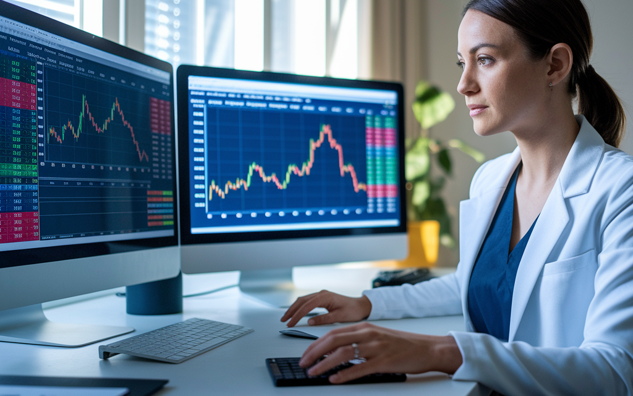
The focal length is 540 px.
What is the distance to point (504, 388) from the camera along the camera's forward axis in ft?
2.24

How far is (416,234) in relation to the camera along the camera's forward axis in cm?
239

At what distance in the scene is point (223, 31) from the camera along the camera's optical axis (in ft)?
7.04

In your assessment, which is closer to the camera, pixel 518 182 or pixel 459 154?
pixel 518 182

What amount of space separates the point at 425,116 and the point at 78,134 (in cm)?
233

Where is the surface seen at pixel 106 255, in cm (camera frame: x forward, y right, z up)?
(101, -38, -10)

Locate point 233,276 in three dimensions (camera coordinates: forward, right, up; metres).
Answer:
(1.85, -0.28, -0.27)

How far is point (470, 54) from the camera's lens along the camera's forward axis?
1.10 meters

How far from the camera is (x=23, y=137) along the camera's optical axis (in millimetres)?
871

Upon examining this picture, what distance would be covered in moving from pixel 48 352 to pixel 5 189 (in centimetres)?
26

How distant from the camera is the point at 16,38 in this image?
859 millimetres

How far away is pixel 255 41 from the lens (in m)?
2.34

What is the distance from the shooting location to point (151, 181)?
116 centimetres

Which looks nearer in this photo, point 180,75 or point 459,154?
point 180,75

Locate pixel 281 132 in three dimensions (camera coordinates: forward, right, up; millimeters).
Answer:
(1330, -85, 162)

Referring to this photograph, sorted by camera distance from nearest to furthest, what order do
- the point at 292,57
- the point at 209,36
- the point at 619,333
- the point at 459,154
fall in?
the point at 619,333, the point at 209,36, the point at 292,57, the point at 459,154

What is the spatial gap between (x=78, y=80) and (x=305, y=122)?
1.81ft

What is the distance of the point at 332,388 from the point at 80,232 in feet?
1.79

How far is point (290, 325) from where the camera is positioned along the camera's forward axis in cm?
102

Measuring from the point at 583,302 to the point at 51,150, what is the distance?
3.04ft

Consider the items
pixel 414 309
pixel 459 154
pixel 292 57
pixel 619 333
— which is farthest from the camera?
pixel 459 154

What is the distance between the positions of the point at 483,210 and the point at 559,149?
21cm

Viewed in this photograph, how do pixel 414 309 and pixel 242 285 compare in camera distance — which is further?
pixel 242 285
